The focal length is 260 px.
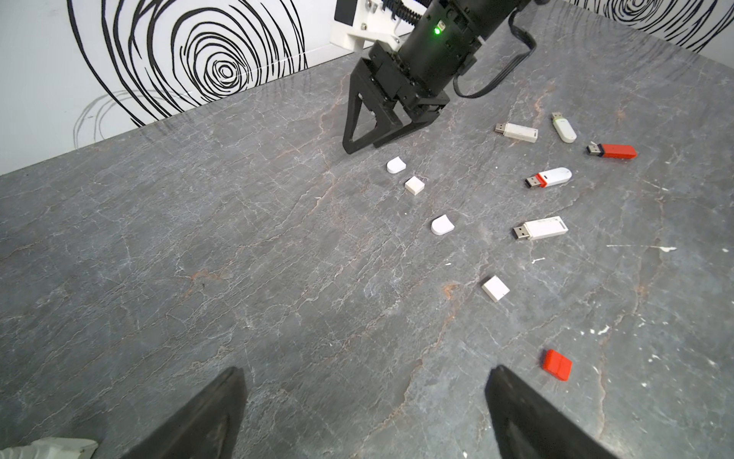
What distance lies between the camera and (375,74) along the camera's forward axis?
246mm

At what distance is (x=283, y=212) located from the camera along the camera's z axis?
305 mm

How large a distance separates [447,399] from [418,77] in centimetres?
26.7

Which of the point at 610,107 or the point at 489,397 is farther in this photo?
the point at 610,107

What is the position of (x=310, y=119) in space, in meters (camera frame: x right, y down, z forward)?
(-0.083, -0.160, 0.391)

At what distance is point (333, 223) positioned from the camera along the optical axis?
0.967ft

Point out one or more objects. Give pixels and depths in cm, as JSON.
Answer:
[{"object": "round-ended drive", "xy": [549, 177], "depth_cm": 30.8}, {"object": "square cap", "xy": [495, 288], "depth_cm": 24.3}, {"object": "red drive", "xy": [614, 151], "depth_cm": 32.5}, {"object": "round cap", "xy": [442, 225], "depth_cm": 28.1}, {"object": "red cap", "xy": [557, 364], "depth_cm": 21.0}, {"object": "counter", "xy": [199, 258], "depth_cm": 27.7}]

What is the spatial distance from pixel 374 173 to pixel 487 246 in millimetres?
157

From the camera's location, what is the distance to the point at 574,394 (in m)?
0.205

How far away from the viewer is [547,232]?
0.271 m

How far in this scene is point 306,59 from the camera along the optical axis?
49.3cm

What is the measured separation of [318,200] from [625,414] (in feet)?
1.075

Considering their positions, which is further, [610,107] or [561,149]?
[610,107]

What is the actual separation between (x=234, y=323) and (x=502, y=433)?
230mm

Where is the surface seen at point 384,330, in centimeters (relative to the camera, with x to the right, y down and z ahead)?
(1.8, 8.4, 23.4)

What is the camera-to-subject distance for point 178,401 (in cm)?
21.2

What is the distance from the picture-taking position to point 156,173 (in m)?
0.344

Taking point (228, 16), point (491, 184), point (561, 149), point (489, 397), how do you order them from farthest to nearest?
point (228, 16), point (561, 149), point (491, 184), point (489, 397)
